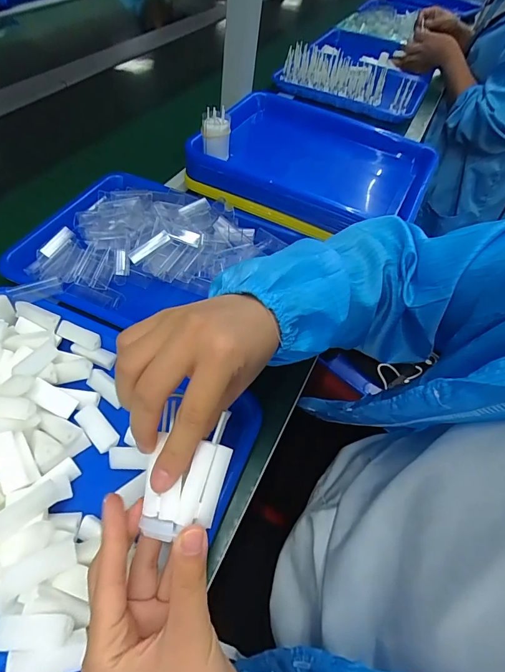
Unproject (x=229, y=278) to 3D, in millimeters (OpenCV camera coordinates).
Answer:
(-19, -46, 292)

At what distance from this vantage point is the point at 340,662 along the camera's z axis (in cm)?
26.2

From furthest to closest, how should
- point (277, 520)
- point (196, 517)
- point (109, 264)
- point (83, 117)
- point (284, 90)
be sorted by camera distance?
point (83, 117), point (284, 90), point (277, 520), point (109, 264), point (196, 517)

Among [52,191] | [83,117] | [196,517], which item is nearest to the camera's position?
[196,517]

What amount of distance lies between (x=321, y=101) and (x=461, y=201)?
504 mm

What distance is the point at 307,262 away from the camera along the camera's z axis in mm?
293

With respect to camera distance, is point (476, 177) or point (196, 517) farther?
point (476, 177)

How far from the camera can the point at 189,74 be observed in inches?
41.44

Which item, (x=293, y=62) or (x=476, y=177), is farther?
(x=476, y=177)

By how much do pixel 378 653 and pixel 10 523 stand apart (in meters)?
0.274

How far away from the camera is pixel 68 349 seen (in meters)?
0.379

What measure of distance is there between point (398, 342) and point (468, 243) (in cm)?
13.0

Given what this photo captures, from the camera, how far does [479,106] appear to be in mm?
846

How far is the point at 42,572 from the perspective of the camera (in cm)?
25.2

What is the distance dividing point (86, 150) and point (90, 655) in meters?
1.162

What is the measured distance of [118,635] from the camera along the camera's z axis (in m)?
0.201

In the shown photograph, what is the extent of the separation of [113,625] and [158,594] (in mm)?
42

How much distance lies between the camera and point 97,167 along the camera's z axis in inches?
42.21

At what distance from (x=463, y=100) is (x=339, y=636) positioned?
3.445 ft

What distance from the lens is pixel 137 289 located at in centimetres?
45.6

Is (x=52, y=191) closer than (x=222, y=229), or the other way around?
(x=222, y=229)

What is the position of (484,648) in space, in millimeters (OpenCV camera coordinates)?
(108, 146, 194)

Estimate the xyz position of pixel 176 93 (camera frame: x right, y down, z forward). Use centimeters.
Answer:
(-23.8, -76.1, 111.1)
